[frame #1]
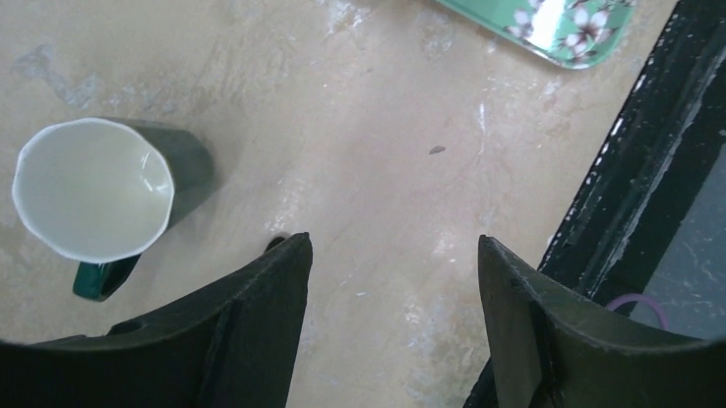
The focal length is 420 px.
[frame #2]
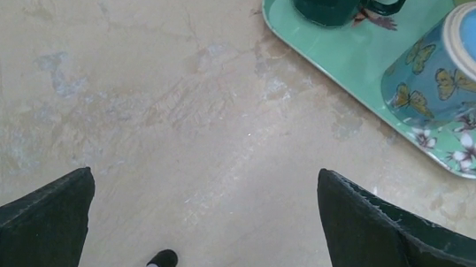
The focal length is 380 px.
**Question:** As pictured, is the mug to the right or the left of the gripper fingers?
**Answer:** right

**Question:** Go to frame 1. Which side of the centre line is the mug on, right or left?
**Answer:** left

